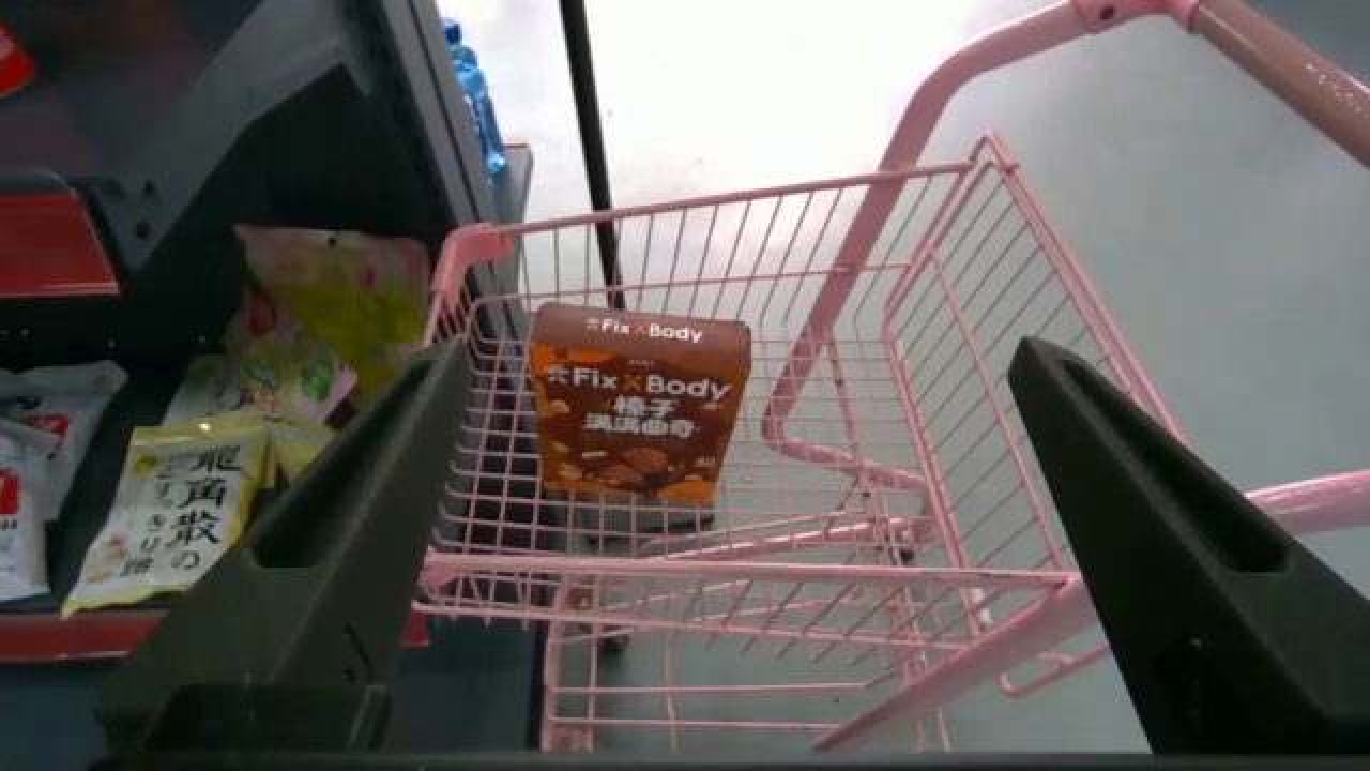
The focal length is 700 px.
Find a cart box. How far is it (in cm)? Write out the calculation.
Pixel: (641, 401)
Edge pixels: (536, 396), (736, 415)
Size in the image = √((736 − 536)² + (415 − 396)²) = 201 px
Real size ≈ 13.3 cm
Distance from the camera = focal length × real size ÷ size in the image = 700 × 13.3 ÷ 201 = 46.3 cm
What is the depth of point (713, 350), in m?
0.436
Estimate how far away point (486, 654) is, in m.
0.897
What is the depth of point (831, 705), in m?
1.049
